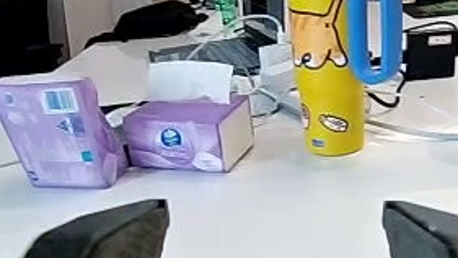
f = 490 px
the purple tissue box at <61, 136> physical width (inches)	4.0
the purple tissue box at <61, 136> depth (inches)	20.0
